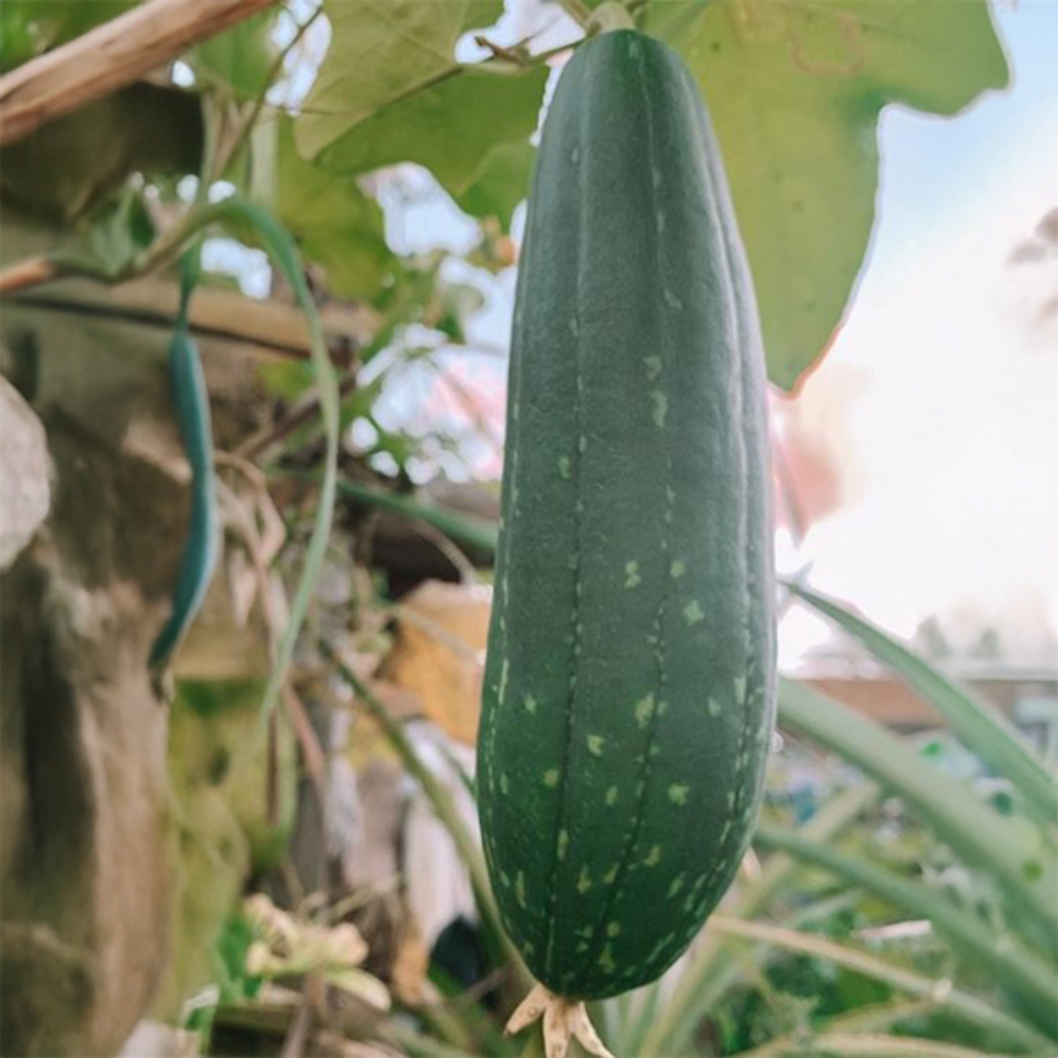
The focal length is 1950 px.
What distance separates point (563, 845) from the camera?
(1) 12.5 centimeters
(2) 6.0 centimeters
(3) 26.1 centimeters
(4) 54.8 centimeters
=> 4
From this vantage point, how far off is point (397, 78)?
(1) 36.3 centimeters
(2) 69.9 centimeters
=> 2
Please determine how far apart the dark green gourd at (626, 538) and point (976, 9) are.
(1) 27.7 centimeters
(2) 12.9 centimeters
=> 1
how far away is the dark green gourd at (626, 538) from the camera in this shot
(1) 111.6 centimeters
(2) 26.5 centimeters
(3) 12.9 centimeters
(4) 54.4 centimeters
=> 4
Estimate depth: point (425, 2).
(1) 34.7 centimeters
(2) 18.2 centimeters
(3) 66.2 centimeters
(4) 9.5 centimeters
=> 3
At what distance from the camera does point (976, 9) appear?
(1) 121.1 centimeters
(2) 69.7 centimeters
=> 2
Kindly provide the distance between point (397, 78) and point (425, 2).
(1) 4.2 centimeters
(2) 15.7 centimeters
(3) 8.1 centimeters
=> 1
